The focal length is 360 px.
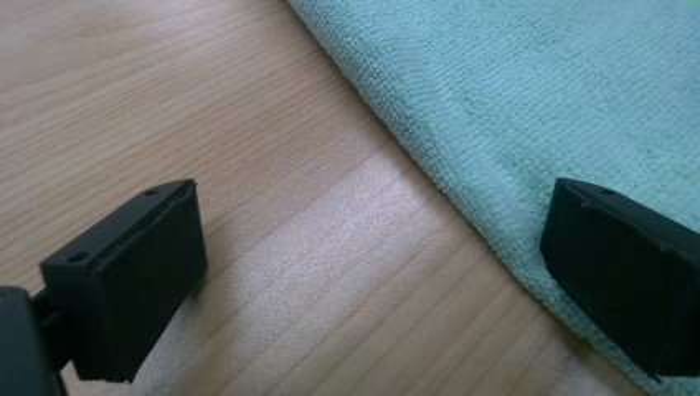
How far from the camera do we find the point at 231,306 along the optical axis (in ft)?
0.301

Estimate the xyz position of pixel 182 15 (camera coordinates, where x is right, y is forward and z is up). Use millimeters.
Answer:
(-63, 133, 68)

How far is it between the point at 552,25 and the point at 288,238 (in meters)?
0.111

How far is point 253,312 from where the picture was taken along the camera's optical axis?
91 millimetres

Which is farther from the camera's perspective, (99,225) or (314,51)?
(314,51)

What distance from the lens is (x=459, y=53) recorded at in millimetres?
108

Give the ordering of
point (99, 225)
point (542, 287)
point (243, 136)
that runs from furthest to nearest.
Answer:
point (243, 136), point (542, 287), point (99, 225)

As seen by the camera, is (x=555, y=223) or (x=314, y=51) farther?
(x=314, y=51)

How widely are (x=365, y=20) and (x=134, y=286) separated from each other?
0.297ft

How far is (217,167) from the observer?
0.354ft

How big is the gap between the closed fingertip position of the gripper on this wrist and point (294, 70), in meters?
0.049

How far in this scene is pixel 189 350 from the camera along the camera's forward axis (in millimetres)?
87

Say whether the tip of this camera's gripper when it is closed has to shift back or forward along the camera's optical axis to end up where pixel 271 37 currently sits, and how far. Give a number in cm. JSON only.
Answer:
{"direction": "forward", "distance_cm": 2.2}

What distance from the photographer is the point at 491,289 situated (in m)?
0.095

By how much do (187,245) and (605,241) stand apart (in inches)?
3.38

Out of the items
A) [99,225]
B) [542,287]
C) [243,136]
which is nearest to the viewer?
[99,225]

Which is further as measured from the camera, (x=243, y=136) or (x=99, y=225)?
(x=243, y=136)

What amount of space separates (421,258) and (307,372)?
4.1cm

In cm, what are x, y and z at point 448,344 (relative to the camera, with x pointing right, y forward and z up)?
(2.4, 8.9, -3.6)

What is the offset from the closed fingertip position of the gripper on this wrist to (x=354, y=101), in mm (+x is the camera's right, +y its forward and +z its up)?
(-3, 11, 27)

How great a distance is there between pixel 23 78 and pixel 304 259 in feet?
0.379

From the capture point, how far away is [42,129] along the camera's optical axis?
11.2cm

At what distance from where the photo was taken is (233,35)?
0.425 feet

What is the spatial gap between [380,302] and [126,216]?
0.200 ft

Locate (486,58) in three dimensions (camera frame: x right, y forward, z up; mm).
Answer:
(41, 109, 43)

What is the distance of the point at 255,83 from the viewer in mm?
121

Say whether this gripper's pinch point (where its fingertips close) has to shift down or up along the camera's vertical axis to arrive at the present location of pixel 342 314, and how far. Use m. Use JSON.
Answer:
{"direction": "down", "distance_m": 0.034}
